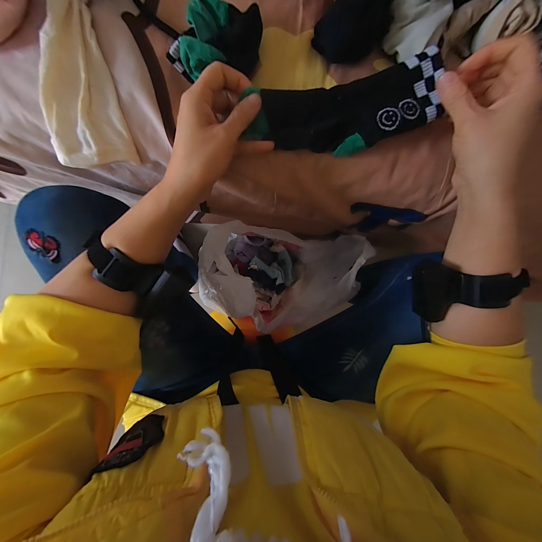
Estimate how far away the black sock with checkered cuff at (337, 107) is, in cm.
26.1
